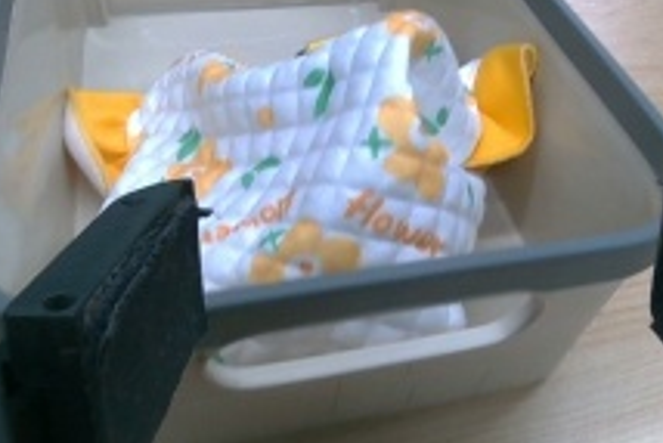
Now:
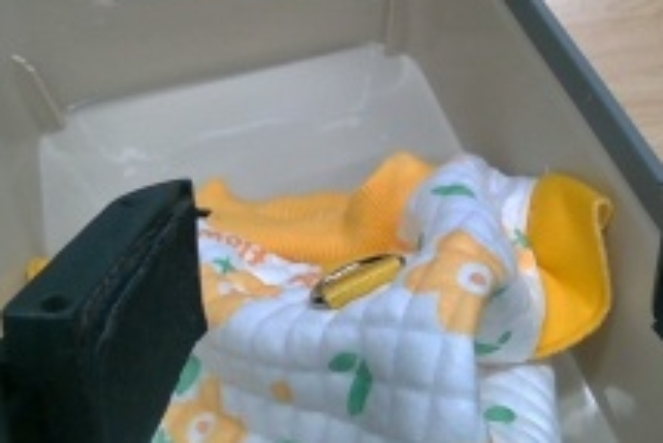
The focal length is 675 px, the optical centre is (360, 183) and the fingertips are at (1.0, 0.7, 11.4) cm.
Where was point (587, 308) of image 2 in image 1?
[515, 140]
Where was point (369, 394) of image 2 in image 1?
[331, 93]
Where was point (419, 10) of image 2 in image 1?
out of view
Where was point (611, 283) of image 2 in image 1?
[534, 117]
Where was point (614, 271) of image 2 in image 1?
[538, 108]
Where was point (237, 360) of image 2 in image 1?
[233, 102]
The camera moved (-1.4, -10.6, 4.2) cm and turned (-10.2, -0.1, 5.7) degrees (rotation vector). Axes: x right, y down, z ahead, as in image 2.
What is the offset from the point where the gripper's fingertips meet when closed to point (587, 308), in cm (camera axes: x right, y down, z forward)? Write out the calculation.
Match in image 1: (515, 140)
Lens distortion: small
Corrected for the turn = (515, 140) rotated by (10.2, 0.1, -5.7) degrees = (510, 1)
Disparity in y = 1 - 308 = -307 px
Pixels from centre = 1 - 183 = -182 px
Depth = (focal length * move down - pixels from centre * move ahead) / disparity = (675 * (-10.6) - (-182) * 4.2) / (-307) = (-7155 - (-764.4)) / (-307) = -6390.6 / (-307) = 20.8 cm
Right of the camera = (x - centre x) * depth / focal length = (587 - 360) * 20.8 / 675 = 7.0 cm
Down from the camera = (y - centre y) * depth / focal length = (308 - 183) * 20.8 / 675 = 3.9 cm
Offset = (right, down, depth) - fingertips = (7.0, 3.9, 20.8) - (1.0, 0.7, 11.4) = (6.0, 3.2, 9.4) cm
Would closing now pinch that exact spot? no
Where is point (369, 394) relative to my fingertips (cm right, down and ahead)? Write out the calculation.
Match in image 1: (331, 93)
Lens distortion: small
Corrected for the turn = (331, 93) rotated by (10.2, 0.1, -5.7) degrees = (316, -30)
Disparity in y = -30 - 394 = -424 px
Pixels from centre = -30 - 183 = -213 px
Depth = (focal length * move down - pixels from centre * move ahead) / disparity = (675 * (-10.6) - (-213) * 4.2) / (-424) = (-7155 - (-894.6)) / (-424) = -6260.4 / (-424) = 14.8 cm
Right of the camera = (x - centre x) * depth / focal length = (369 - 360) * 14.8 / 675 = 0.2 cm
Down from the camera = (y - centre y) * depth / focal length = (394 - 183) * 14.8 / 675 = 4.6 cm
Offset = (right, down, depth) - fingertips = (0.2, 4.6, 14.8) - (1.0, 0.7, 11.4) = (-0.8, 3.9, 3.4) cm
Would closing now pinch that exact spot? no
